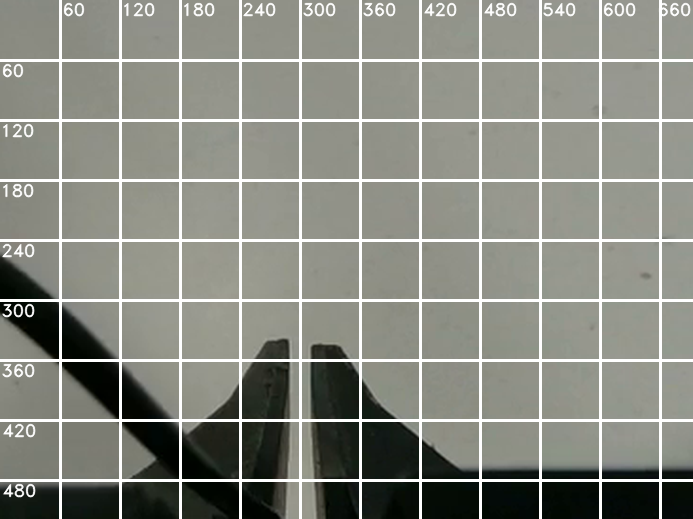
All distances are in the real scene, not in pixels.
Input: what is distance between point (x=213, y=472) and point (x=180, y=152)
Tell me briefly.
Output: Looks like 36.3 cm.
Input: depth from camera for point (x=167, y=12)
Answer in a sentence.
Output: The camera is 45.6 cm from point (x=167, y=12).
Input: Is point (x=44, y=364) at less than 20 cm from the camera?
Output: Nope.
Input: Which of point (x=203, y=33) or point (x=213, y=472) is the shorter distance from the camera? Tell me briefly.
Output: Point (x=213, y=472), it seems.
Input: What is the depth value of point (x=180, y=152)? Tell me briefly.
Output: About 42.4 cm from the camera.
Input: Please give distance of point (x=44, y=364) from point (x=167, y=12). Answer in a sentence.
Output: They're about 22.8 cm apart.
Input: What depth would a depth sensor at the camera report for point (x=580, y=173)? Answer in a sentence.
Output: Point (x=580, y=173) sits about 44.7 cm away.
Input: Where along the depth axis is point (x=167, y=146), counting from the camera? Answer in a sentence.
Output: It's roughly 42.5 cm from the lens.
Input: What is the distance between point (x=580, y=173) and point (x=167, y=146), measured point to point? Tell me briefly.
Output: Estimated: 24.3 cm.
